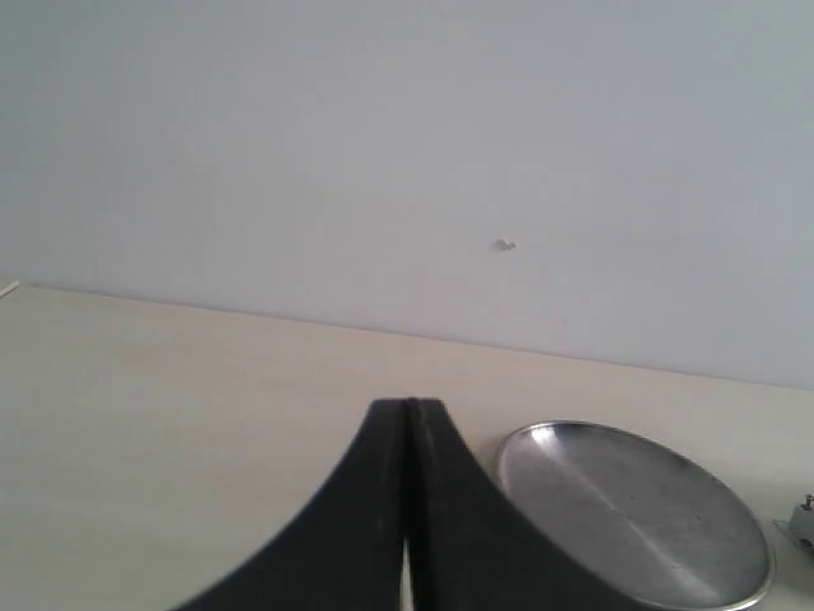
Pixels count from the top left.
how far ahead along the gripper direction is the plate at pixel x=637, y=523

26.5 centimetres

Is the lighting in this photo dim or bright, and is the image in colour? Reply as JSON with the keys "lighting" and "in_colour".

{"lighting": "dim", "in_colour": true}

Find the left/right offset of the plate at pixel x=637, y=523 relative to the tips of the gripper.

right by 16.7 centimetres

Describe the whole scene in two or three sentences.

A pale cream table stretches across the view, with a plain greyish wall behind it that has a small mark on it. A shiny, round metal plate or tray lies on the right side of the table, and part of a small grey object shows at the right edge. The dark, pointed shape of the gripper rises from the bottom of the picture, and the left side of the table is mostly bare.

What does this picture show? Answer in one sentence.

A round, silver-coloured metal plate or tray sits on a pale table in front of a plain wall, with a dark gripper in the foreground.

